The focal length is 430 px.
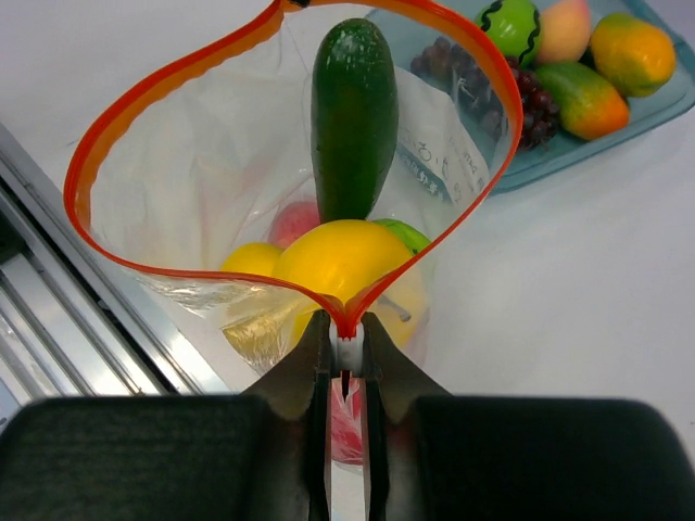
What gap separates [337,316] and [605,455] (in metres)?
0.095

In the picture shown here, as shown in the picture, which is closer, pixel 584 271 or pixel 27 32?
pixel 584 271

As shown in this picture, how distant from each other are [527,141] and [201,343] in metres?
0.407

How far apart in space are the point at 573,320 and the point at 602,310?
0.116ft

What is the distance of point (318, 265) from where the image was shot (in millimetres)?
202

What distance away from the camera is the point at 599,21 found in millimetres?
500

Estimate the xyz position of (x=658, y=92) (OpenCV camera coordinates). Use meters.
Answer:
(0.344, -0.193, 0.471)

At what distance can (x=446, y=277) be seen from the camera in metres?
0.435

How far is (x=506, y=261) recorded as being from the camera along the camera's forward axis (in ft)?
1.472

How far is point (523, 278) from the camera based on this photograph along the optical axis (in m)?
0.443

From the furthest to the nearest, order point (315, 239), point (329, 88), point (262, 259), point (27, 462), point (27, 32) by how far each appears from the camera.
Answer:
point (27, 32)
point (262, 259)
point (315, 239)
point (329, 88)
point (27, 462)

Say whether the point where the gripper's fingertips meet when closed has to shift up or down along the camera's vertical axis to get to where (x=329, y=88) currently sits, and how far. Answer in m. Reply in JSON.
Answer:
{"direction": "up", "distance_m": 0.098}

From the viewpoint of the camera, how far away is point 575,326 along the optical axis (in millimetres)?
429

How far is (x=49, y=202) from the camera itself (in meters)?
0.424

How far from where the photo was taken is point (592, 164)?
1.667 feet

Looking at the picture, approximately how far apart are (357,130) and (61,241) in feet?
1.164

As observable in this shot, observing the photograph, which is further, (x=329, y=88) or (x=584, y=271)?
(x=584, y=271)

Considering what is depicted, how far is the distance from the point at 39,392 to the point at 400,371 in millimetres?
392

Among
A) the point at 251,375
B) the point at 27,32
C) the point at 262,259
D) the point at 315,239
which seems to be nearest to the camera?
the point at 315,239

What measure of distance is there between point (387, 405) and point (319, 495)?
0.027 m

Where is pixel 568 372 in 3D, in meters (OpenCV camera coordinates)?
(0.211, 0.105, 0.411)

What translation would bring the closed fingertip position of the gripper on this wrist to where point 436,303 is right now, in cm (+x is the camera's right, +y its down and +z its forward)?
(8.5, 1.8, 27.4)

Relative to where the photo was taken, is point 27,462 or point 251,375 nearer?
point 27,462

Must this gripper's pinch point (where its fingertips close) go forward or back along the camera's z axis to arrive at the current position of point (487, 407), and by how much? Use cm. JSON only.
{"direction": "back", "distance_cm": 11.5}

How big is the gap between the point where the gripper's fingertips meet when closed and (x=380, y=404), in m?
0.078

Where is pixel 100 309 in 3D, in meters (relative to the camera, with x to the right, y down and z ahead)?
(-0.235, 0.042, 0.394)

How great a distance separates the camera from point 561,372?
41.0 cm
